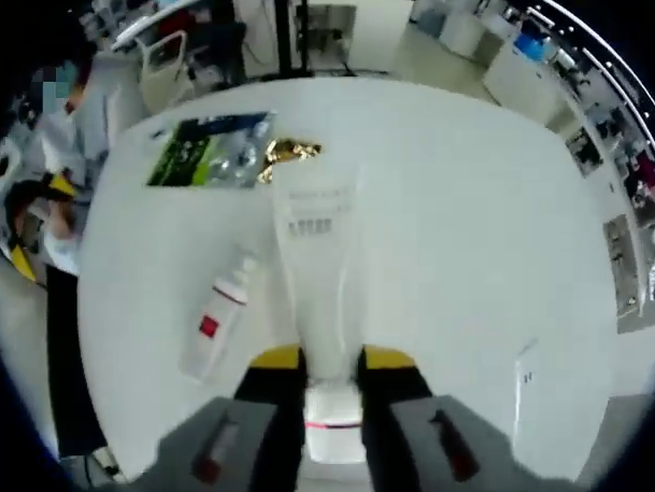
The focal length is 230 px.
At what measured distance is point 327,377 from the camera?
3.75 inches

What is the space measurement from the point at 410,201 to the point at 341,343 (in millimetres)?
177

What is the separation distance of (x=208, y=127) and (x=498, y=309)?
0.430 metres

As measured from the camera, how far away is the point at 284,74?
1.684 feet

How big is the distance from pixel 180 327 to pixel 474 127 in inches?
19.47

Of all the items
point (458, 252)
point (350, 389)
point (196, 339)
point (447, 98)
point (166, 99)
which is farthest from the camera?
point (166, 99)

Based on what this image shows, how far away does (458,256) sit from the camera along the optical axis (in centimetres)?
21.0

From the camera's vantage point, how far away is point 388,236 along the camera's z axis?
0.212 meters

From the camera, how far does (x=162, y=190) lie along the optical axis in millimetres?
216

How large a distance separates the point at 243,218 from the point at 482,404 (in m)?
0.330

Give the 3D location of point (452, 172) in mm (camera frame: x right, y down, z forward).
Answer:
(158, -93, 244)

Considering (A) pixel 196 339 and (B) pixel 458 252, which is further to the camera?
(B) pixel 458 252

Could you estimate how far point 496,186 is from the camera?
24.6 cm

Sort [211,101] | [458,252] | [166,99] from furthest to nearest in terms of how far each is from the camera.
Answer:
[166,99]
[211,101]
[458,252]

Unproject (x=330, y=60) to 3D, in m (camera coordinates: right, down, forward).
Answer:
(0.013, -1.487, 1.357)

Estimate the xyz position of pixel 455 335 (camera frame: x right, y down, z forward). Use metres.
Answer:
(0.126, 0.089, 0.185)

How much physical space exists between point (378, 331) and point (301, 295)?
0.351ft

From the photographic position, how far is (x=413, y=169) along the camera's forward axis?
0.787ft

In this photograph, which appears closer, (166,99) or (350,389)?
(350,389)

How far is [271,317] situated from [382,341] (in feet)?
0.326

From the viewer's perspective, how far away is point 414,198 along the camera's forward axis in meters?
0.227

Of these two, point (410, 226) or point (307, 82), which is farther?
point (307, 82)

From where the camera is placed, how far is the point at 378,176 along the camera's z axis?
0.765 feet
